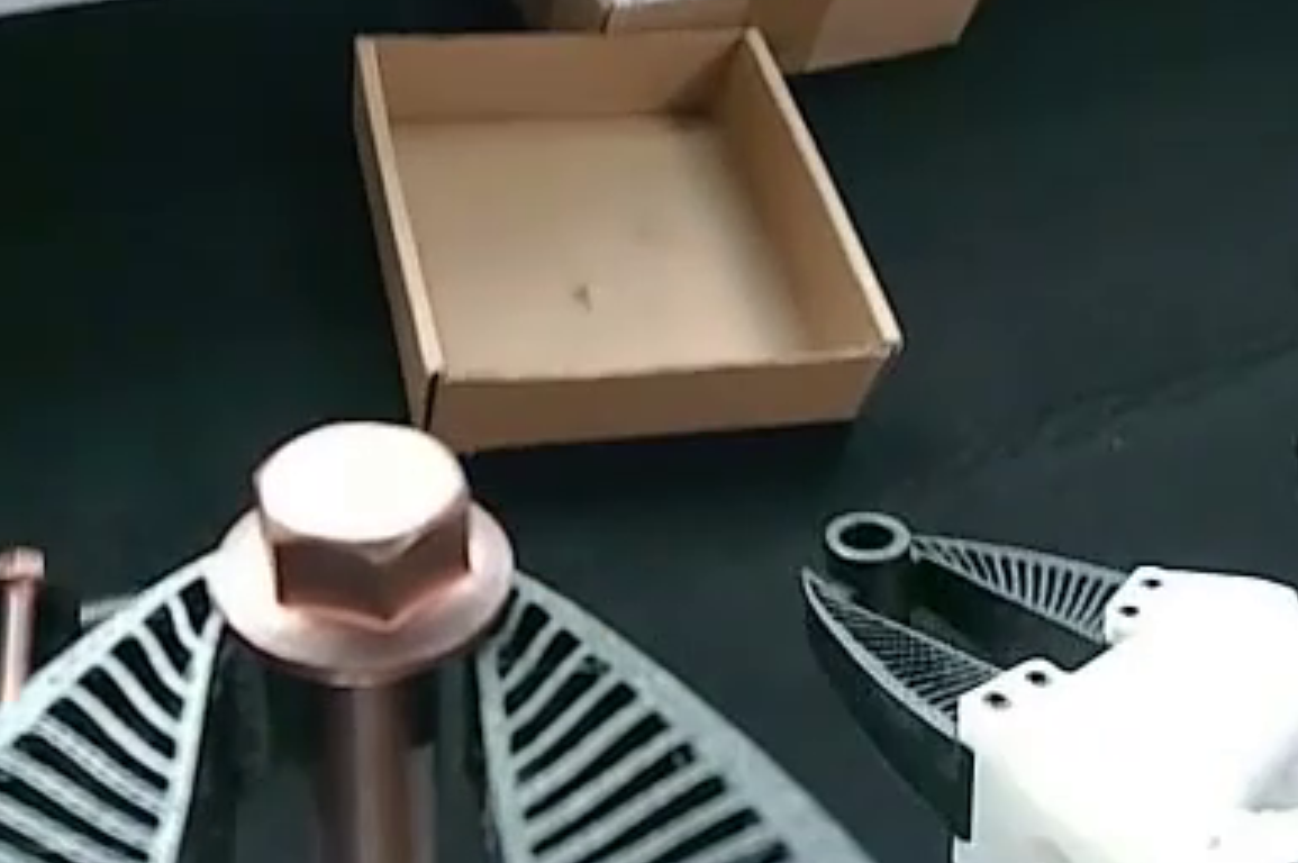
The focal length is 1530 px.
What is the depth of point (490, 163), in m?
0.563
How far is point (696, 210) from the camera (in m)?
0.570
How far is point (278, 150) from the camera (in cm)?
55.4
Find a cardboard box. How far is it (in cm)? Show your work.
Location: (622, 251)
Endpoints: (377, 248), (844, 209)
Size in pixels = sqrt((844 - 377)**2 + (248 - 209)**2) = 469 px
Physical size ~ 16.4 cm
Distance from the camera = focal length * physical size / size in pixels = 1530 * 16.4 / 469 = 53.5 cm
